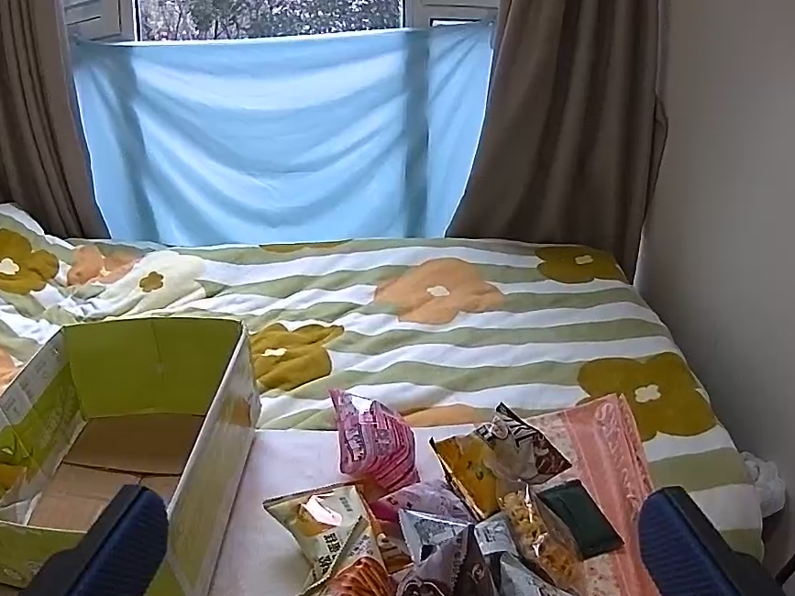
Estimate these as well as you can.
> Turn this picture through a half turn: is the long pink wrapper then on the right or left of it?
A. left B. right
A. left
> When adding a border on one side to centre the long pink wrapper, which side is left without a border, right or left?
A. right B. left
B. left
